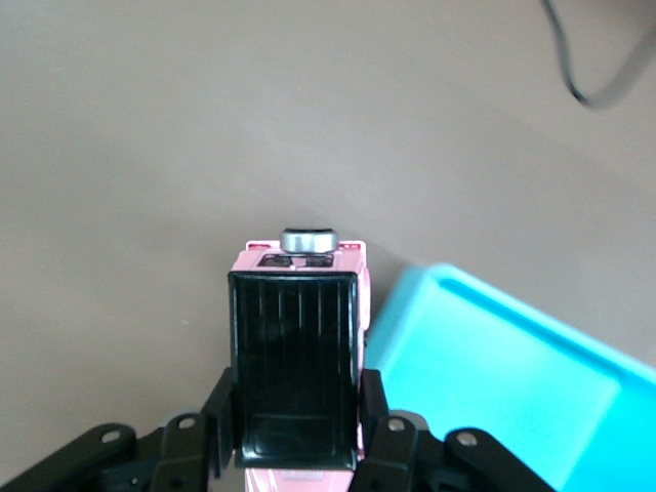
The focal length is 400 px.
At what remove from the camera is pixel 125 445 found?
106 millimetres

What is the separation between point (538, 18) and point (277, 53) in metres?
0.221

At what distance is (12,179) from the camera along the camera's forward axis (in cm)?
33.4

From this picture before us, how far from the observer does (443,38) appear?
33.0cm

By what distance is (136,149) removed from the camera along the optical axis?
33.3 centimetres

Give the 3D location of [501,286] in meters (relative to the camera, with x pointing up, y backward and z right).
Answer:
(-0.034, -0.347, 0.150)

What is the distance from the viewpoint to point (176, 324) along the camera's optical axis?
0.346 meters

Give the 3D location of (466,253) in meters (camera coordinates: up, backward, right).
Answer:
(-0.005, -0.344, 0.118)

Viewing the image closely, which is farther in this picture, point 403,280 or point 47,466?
point 403,280

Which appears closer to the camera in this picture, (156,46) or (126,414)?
(156,46)

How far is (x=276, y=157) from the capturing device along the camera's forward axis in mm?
336

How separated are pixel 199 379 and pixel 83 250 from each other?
0.493 ft

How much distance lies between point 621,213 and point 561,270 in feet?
0.235

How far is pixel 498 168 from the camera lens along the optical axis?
0.339 m

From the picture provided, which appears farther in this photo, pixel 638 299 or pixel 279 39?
pixel 638 299

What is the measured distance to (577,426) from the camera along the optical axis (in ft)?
1.161

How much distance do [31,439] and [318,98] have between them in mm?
393

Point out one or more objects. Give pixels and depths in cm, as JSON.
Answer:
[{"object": "cyan bin", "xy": [513, 359], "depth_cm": 34.9}, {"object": "jeep", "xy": [298, 350], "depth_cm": 13.5}]
